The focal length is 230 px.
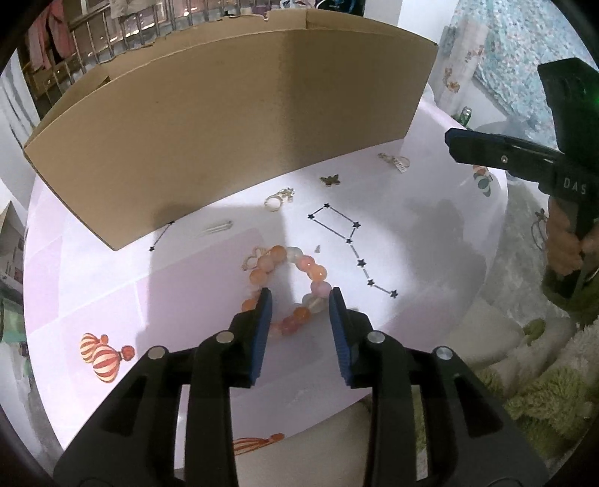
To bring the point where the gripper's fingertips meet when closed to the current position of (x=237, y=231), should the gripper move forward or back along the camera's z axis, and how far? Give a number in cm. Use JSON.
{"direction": "forward", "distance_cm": 2.2}

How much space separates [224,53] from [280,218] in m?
0.112

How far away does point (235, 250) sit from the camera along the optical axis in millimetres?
146

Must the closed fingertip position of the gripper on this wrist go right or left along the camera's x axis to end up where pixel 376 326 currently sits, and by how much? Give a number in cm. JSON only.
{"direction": "right", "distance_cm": 4.6}

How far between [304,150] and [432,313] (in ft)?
0.490

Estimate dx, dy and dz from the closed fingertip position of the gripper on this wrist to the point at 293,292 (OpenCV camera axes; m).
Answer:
(-0.004, -0.003, 0.004)

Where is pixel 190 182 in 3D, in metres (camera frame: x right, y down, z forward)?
(-0.072, -0.037, 0.135)

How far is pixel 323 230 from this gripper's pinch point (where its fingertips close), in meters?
0.050

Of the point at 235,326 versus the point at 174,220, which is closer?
the point at 235,326

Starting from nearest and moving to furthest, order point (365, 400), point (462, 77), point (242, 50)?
point (242, 50)
point (365, 400)
point (462, 77)

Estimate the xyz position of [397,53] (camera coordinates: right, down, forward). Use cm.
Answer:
(6.9, -13.3, 11.3)

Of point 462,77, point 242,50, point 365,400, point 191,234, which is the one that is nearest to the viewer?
point 242,50

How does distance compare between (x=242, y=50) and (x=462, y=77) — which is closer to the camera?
(x=242, y=50)

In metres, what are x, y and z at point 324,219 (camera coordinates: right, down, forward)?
(0.016, -0.013, 0.160)

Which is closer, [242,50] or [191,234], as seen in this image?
[242,50]

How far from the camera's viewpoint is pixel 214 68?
8.2 cm

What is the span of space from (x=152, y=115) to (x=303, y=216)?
11.6 centimetres

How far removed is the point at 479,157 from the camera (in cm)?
11.4

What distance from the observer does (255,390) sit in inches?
4.15

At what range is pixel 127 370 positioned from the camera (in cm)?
9.9

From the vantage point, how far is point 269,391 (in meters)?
0.106

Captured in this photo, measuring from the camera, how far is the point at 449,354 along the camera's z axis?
0.062m

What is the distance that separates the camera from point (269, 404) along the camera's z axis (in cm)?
10.2

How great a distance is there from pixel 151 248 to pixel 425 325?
19.6 cm

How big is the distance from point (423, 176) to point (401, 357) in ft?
0.584

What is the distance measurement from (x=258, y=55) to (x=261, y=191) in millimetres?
101

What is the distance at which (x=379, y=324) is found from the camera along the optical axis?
0.414 feet
